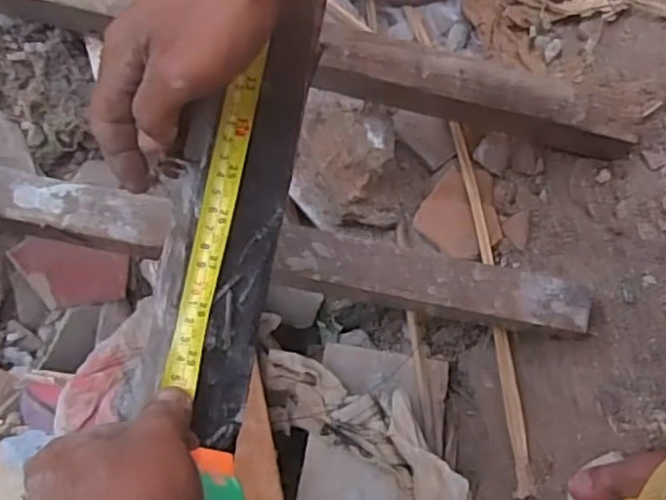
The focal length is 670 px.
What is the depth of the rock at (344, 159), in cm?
61.3
